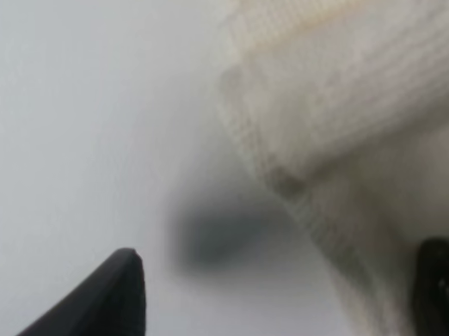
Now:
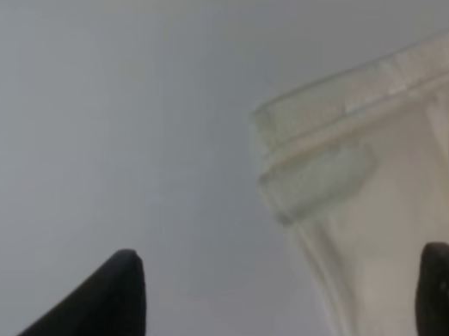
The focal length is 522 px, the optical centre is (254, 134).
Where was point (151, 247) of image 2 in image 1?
out of view
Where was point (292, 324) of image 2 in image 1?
out of view
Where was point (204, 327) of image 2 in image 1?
out of view
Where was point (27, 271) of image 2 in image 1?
out of view
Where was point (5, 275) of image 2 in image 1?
out of view
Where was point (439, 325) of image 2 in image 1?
on the gripper
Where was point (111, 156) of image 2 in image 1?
out of view
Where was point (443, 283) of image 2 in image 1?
on the gripper
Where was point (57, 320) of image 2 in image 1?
on the gripper
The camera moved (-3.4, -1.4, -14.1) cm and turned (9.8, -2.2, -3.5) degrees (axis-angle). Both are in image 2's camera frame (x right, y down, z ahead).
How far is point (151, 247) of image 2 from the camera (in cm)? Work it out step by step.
In image 1: out of view, so can't triangulate
Estimated depth ≈ 26.8 cm
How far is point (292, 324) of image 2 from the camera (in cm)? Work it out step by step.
In image 1: out of view, so can't triangulate
Estimated depth ≈ 26.2 cm
